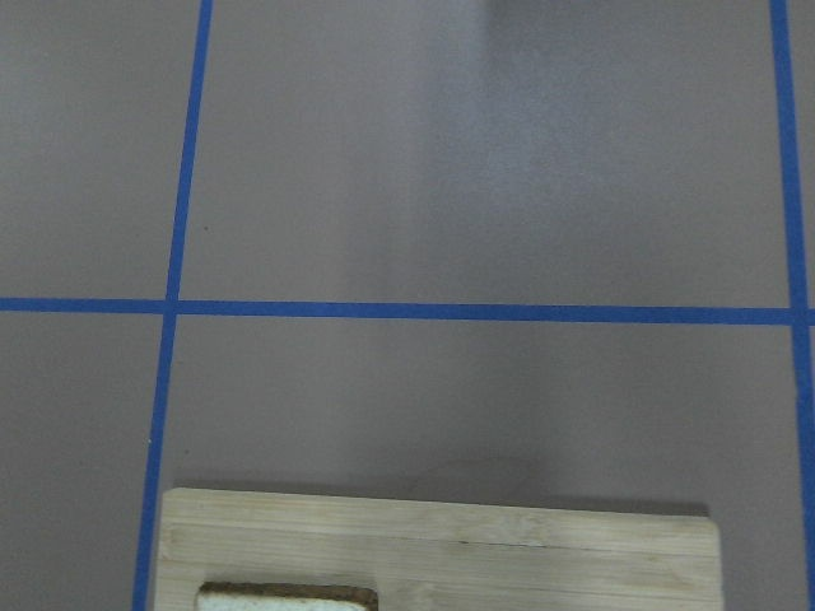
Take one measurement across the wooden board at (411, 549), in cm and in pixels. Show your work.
Real size ≈ 33.3 cm
Edge pixels: (158, 549), (718, 549)
Apparent size = 718 - 158 = 560 px
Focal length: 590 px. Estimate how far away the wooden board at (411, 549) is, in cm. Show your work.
Distance = focal length * real size / apparent size = 590 * 33.3 / 560 = 35.1 cm
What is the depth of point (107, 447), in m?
0.41
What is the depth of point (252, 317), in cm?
40.9
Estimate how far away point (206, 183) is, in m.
0.43
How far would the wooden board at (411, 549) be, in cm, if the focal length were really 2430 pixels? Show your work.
Distance = focal length * real size / apparent size = 2430 * 33.3 / 560 = 144.5 cm
